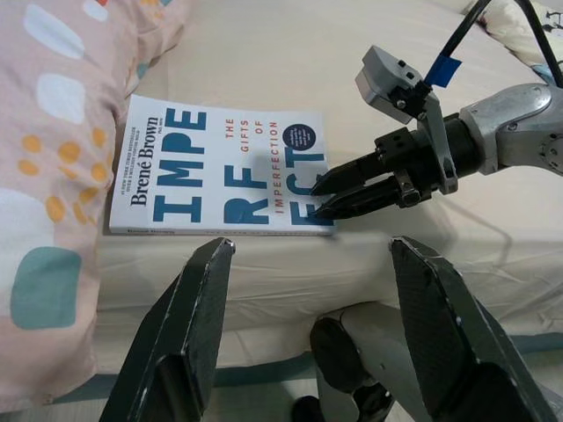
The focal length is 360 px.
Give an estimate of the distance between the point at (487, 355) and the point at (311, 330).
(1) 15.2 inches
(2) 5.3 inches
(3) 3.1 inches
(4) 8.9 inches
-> (1) 15.2 inches
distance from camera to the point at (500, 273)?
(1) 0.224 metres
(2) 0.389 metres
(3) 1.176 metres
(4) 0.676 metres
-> (2) 0.389 metres
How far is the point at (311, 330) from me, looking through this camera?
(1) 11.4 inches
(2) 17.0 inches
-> (2) 17.0 inches
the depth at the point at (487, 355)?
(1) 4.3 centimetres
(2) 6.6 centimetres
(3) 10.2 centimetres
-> (2) 6.6 centimetres
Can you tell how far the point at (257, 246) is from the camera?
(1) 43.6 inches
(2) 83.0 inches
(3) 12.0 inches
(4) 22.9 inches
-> (3) 12.0 inches
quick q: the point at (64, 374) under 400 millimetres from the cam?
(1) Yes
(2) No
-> (1) Yes
